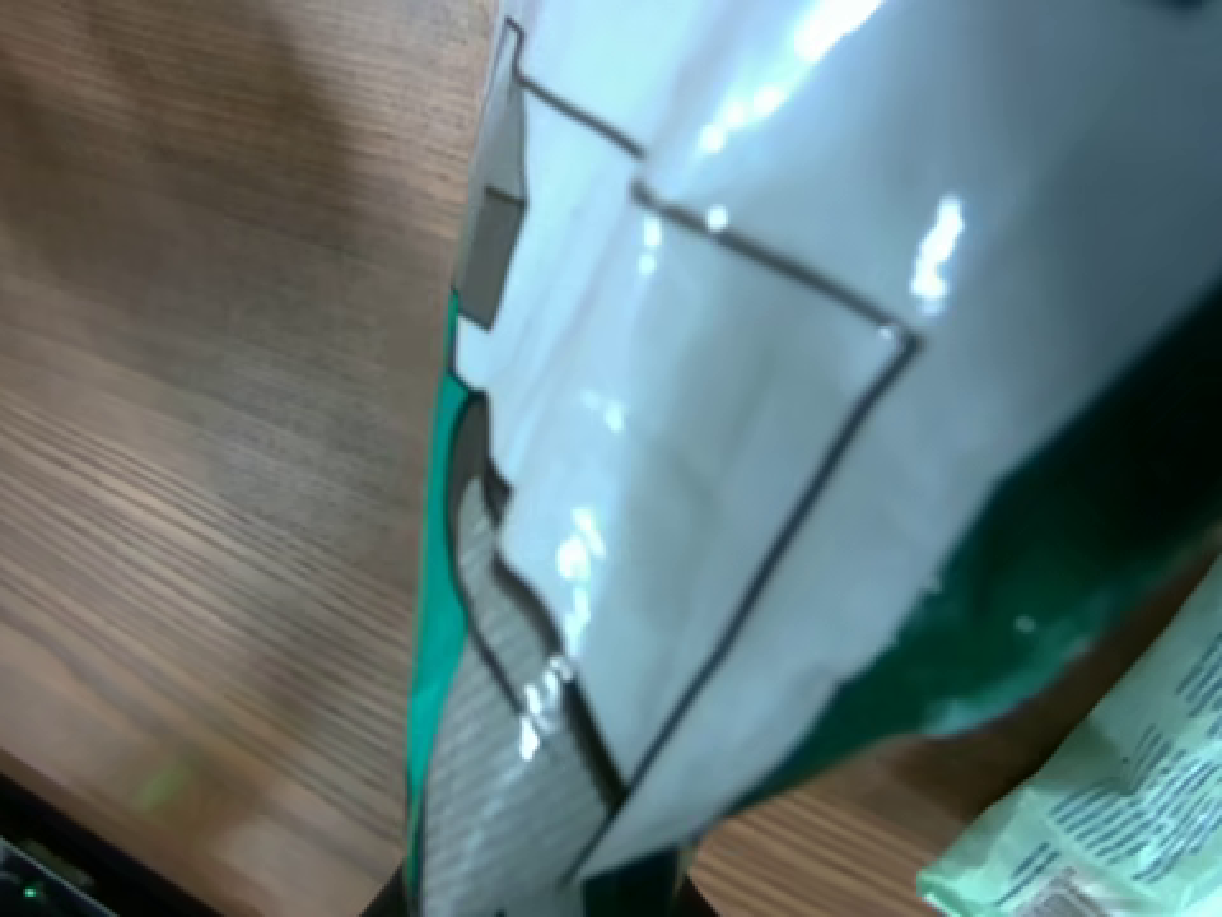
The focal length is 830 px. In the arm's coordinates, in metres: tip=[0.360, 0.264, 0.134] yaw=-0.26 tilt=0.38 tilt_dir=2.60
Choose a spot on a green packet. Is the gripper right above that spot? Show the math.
Green packet: pixel (1187, 813)
Spot straight below the gripper: (737, 426)
Gap right in the picture ≈ 0.109 m
Gap up in the picture ≈ -0.068 m
Picture right, in the arm's axes = (cos(yaw), sin(yaw)) = (cos(-0.26), sin(-0.26)) = (0.966, -0.257)
Picture up, in the arm's axes = (-sin(yaw), cos(yaw)) = (0.257, 0.966)
Move = gap right × picture right + gap up × picture up = 0.109 × (0.966, -0.257) + (-0.068) × (0.257, 0.966) = (0.088, -0.094) m
Target = tip + move = (0.360, 0.264) + (0.088, -0.094) = (0.448, 0.170) m
Distance to move = √(0.088² + (-0.094)²) = 0.129 m
Lined up (within 0.02 m)? 0.129 ≥ 0.02, so no
